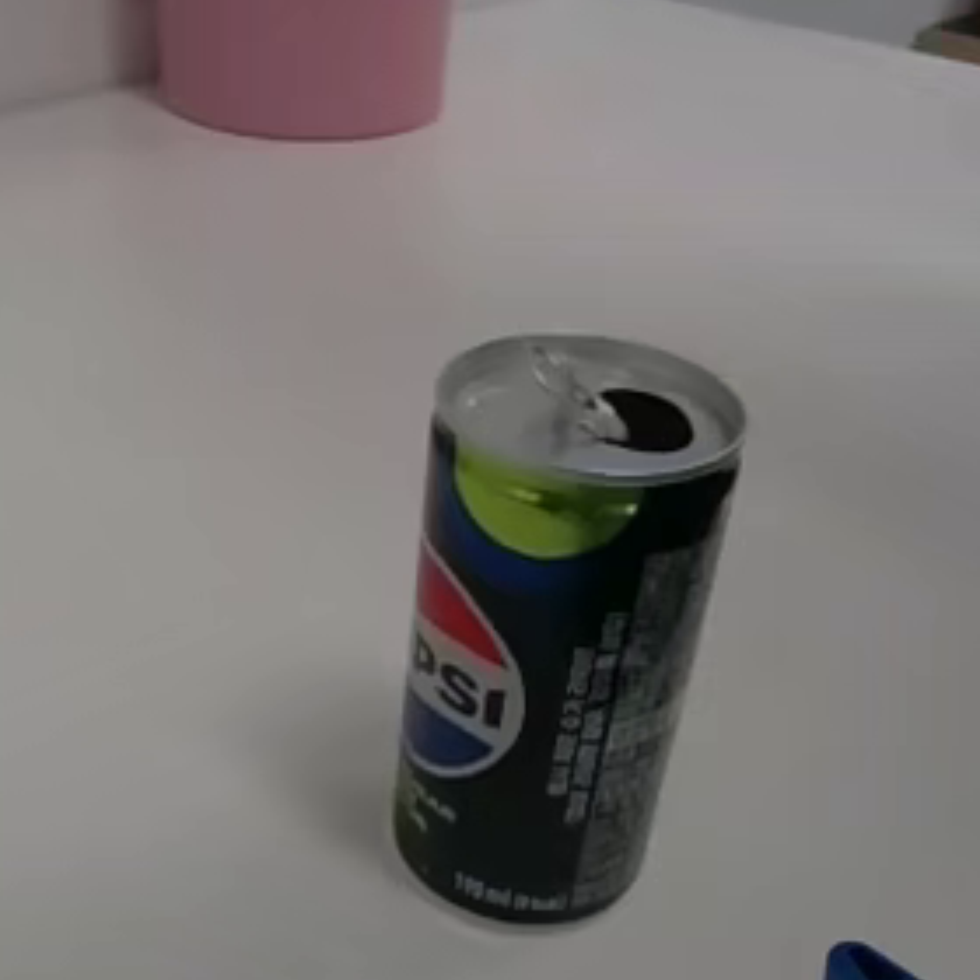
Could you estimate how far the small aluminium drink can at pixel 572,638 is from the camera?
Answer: ~0.230 m
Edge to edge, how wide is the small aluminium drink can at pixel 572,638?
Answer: ~0.050 m
